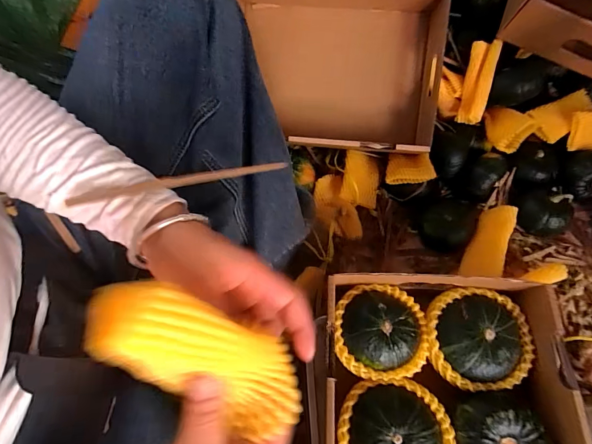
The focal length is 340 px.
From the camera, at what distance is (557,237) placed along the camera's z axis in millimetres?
597

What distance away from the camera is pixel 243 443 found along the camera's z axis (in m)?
0.22

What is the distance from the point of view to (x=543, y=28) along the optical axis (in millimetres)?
530

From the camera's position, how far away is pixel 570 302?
556 mm

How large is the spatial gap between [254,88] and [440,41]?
14.09 inches

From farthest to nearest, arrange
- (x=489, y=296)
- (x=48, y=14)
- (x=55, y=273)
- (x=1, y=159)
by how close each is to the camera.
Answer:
(x=48, y=14) → (x=489, y=296) → (x=55, y=273) → (x=1, y=159)

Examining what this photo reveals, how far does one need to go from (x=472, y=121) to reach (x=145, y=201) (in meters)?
0.58

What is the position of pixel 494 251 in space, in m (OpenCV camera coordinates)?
(0.318, 0.047, 0.552)

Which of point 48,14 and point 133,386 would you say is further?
point 48,14

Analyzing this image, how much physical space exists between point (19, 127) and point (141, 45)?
0.13 metres

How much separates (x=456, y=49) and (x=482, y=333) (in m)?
0.50

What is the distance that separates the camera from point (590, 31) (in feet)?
1.67

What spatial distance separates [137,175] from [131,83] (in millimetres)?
117

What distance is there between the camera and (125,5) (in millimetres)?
311

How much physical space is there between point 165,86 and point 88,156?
0.11 m

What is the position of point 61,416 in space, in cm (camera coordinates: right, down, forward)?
(-19.9, 16.5, 29.1)

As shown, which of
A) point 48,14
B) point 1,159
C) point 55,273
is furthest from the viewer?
point 48,14

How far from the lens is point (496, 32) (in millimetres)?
584

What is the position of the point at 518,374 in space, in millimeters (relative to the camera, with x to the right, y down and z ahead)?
(252, 172, 389)

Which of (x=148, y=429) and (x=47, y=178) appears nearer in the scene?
(x=47, y=178)

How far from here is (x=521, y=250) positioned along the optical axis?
1.958ft

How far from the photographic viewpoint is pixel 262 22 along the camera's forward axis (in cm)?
64.9

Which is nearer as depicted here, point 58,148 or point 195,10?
point 58,148
